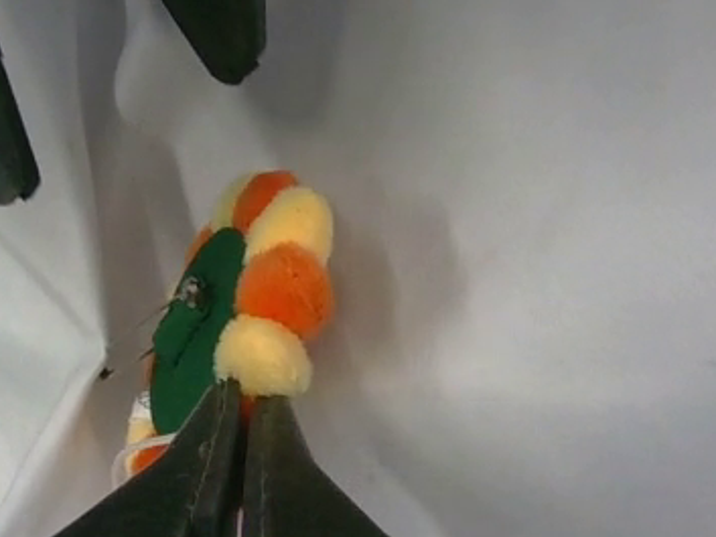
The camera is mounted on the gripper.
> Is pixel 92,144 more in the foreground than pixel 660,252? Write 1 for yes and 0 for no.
0
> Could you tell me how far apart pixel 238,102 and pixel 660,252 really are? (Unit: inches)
3.6 in
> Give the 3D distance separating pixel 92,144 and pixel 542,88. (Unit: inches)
4.0 in
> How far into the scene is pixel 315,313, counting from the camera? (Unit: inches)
5.6 in
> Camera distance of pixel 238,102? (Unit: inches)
7.6 in
